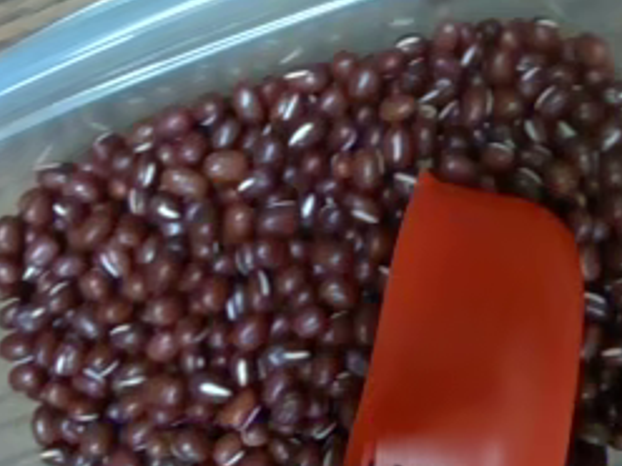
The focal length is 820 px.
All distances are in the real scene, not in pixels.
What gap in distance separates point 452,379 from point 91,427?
74 millimetres

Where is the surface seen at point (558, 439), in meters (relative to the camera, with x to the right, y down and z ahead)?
(0.038, 0.032, 0.123)

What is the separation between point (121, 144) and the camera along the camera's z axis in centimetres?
15.7

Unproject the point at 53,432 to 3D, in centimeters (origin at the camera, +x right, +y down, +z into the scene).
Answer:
(-5.0, 3.9, 16.2)

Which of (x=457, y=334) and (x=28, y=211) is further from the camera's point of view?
(x=28, y=211)

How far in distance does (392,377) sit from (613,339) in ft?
0.175

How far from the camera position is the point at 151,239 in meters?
0.157

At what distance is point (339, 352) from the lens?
0.492 feet

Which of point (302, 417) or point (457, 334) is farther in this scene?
point (302, 417)

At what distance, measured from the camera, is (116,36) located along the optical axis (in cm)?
12.3

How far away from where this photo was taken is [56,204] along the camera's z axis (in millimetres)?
157

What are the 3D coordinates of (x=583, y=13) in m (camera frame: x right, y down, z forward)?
(0.052, -0.042, 0.151)

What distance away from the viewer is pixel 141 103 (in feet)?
0.489

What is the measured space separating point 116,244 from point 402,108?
0.059m

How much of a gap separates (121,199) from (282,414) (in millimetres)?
51

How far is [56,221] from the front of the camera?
160 millimetres

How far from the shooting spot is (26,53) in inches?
4.96

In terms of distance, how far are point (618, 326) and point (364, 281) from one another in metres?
0.049

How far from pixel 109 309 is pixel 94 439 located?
25mm

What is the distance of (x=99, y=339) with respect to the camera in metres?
0.159
